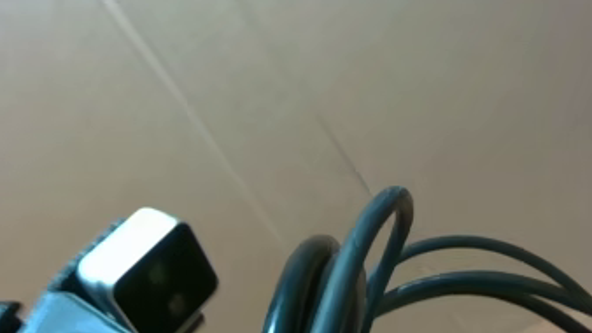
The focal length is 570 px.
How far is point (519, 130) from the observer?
0.63m

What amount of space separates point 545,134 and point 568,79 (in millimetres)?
61

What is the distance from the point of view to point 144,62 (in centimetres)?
72.5

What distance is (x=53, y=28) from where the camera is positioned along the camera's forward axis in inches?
29.38

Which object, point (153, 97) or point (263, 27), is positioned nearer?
point (263, 27)

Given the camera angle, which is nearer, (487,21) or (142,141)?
(487,21)

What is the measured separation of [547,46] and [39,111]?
0.65 metres

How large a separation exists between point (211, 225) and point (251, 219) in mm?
59

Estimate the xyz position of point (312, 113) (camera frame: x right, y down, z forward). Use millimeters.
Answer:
(20, -63, 686)

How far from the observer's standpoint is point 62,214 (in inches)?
32.58

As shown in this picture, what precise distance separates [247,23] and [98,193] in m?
0.33

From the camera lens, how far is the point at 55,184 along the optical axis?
815 mm

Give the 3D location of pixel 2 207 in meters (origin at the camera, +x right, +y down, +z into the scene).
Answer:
(-0.445, 0.063, 0.854)

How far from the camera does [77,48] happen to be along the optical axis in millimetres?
744

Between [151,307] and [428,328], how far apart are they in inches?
22.58

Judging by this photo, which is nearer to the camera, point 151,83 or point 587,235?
point 587,235

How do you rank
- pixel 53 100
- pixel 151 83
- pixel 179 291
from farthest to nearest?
pixel 53 100, pixel 151 83, pixel 179 291

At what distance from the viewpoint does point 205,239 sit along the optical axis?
30.50 inches

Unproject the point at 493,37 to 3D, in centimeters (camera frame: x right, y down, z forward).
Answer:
(20.8, -13.5, 61.0)

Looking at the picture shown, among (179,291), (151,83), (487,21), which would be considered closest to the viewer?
(179,291)

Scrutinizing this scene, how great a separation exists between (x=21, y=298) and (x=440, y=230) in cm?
66.3

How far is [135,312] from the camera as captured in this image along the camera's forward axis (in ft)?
0.68

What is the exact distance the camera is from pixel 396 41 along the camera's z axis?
637 mm
